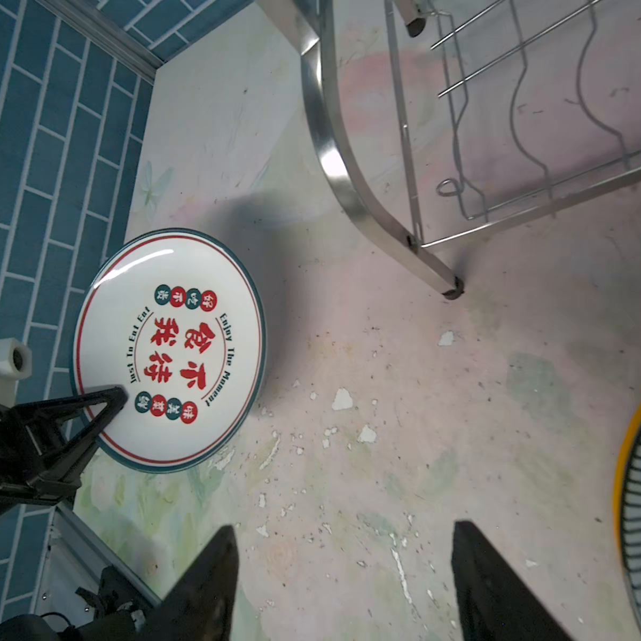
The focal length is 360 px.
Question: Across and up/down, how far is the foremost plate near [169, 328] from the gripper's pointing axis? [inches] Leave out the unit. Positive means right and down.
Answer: -6.2, 2.3

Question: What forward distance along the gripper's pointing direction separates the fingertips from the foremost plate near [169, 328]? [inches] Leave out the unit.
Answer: 9.3

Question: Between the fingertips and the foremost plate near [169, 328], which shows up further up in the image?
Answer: the foremost plate near [169, 328]

